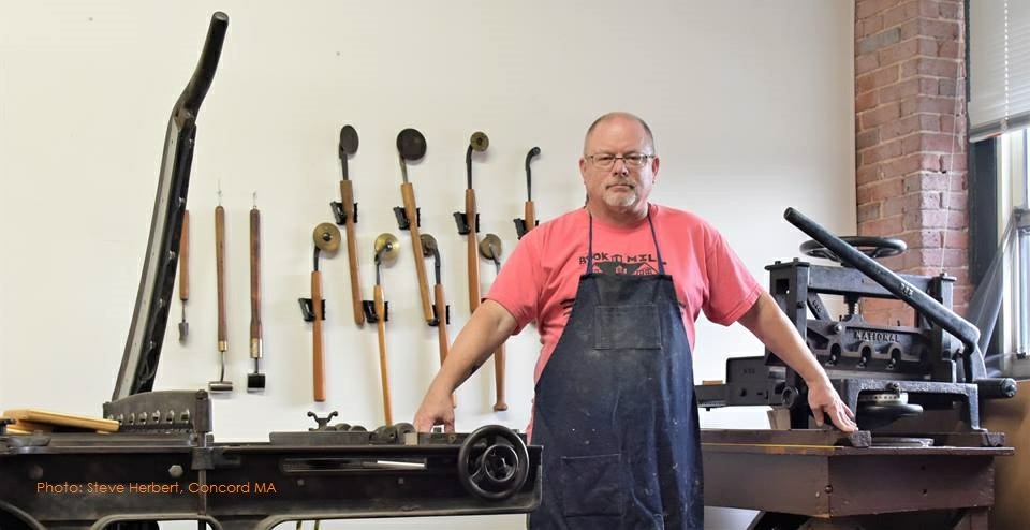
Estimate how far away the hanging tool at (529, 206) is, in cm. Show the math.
Edges: (529, 150), (525, 234)
Real size parallel to the image plane ≈ 30.8 cm
Apparent size = √((529 − 525)² + (234 − 150)²) = 84 px
Focal length ≈ 1130 px
Depth = focal length × real size / apparent size = 1130 × 30.8 / 84 = 414.3 cm
